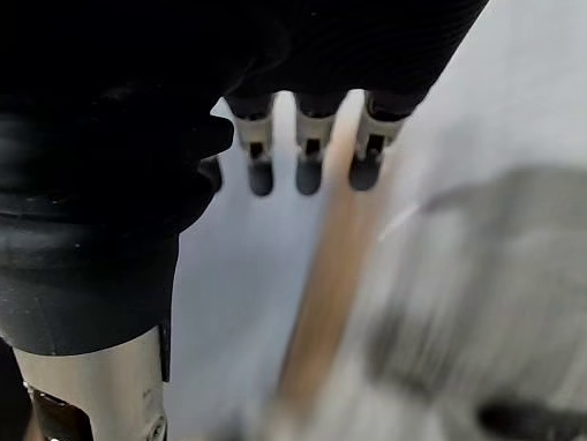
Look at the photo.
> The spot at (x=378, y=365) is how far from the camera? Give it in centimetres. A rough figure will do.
66 centimetres.
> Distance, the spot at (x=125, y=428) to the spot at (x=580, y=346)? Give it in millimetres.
622 millimetres.
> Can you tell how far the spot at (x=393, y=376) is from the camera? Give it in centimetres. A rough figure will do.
64 centimetres.
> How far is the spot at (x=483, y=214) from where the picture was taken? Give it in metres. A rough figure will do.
0.57 metres.
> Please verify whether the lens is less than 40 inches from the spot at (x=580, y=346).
Yes.
